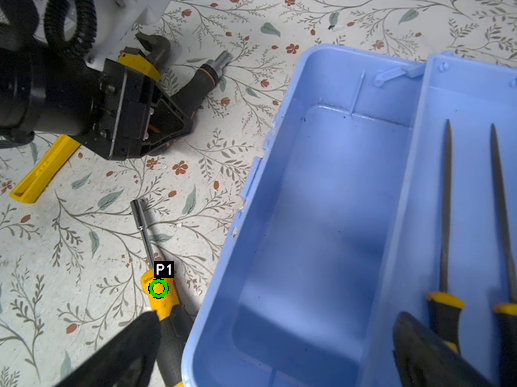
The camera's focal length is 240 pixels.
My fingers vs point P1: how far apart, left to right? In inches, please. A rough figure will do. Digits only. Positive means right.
-4

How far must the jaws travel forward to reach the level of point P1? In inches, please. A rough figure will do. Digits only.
3

